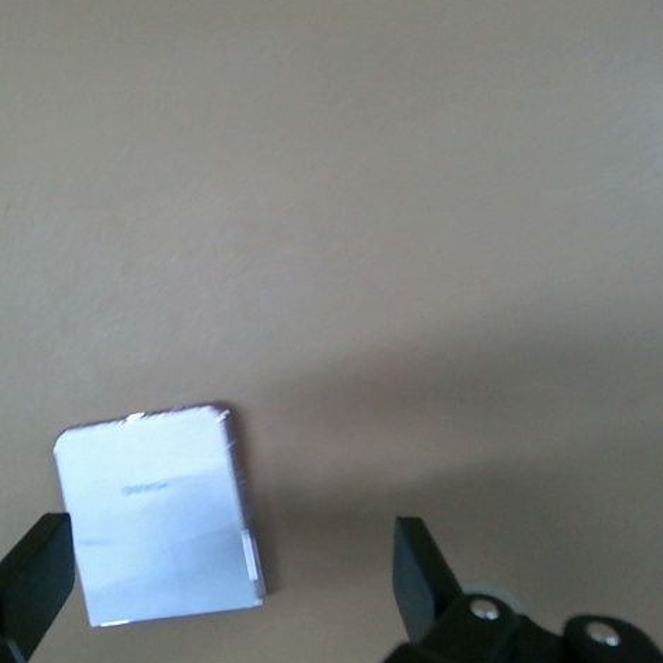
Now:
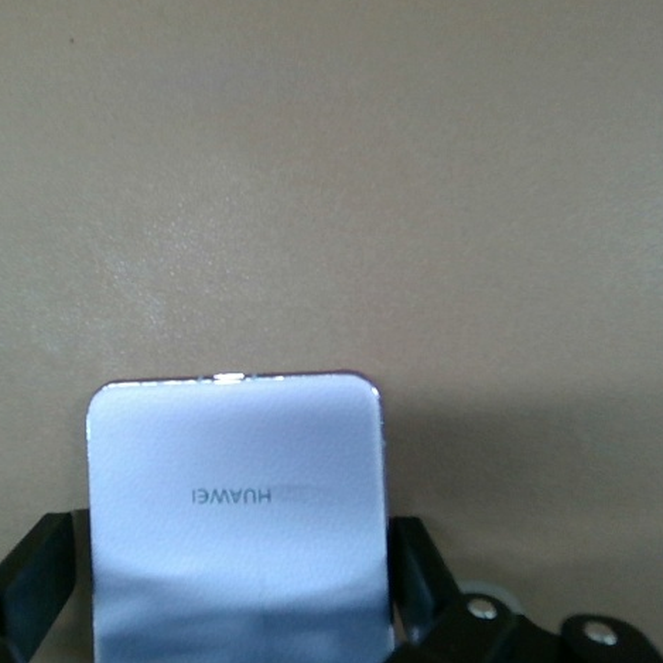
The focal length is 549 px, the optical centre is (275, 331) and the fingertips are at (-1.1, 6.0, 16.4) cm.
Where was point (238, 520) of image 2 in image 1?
[150, 502]
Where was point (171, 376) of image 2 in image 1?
[102, 420]
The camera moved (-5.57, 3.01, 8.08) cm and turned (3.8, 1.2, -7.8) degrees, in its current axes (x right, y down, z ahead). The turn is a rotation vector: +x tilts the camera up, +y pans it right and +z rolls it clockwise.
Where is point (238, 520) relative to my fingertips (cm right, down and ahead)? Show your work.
Match in image 1: (150, 502)
Lens distortion: small
With the camera's turn undone = (150, 502) rotated by (-3.8, -1.2, 7.8) degrees = (110, 524)
Parallax in x = 110 − 238 = -128 px
Pixels from centre = 110 − 275 = -165 px
Depth = (focal length × move right − pixels from centre × move ahead) / parallax = (549 × (-5.57) − (-165) × 8.08) / (-128) = (-3057.93 − (-1333.2)) / (-128) = -1724.73 / (-128) = 13.5 cm
Right of the camera = (x − centre x) × depth / focal length = (238 − 275) × 13.5 / 549 = -0.9 cm
Down from the camera = (y − centre y) × depth / focal length = (520 − 331) × 13.5 / 549 = 4.6 cm
From the fingertips = (right, down, depth) − fingertips = (-0.9, 4.6, 13.5) − (-1.1, 6.0, 16.4) = (0.2, -1.4, -2.9) cm
Between the fingers? maybe
